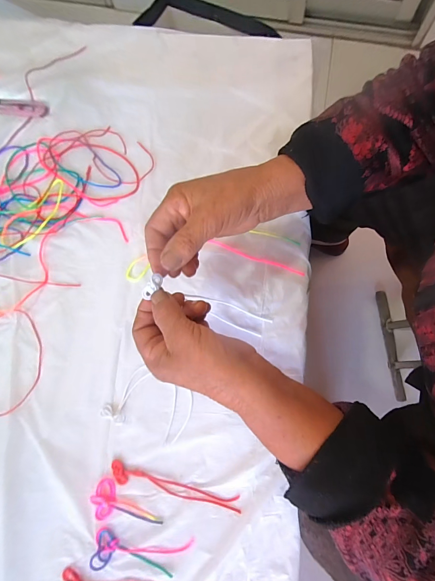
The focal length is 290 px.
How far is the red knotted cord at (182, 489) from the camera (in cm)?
32.3
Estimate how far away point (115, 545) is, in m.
0.307
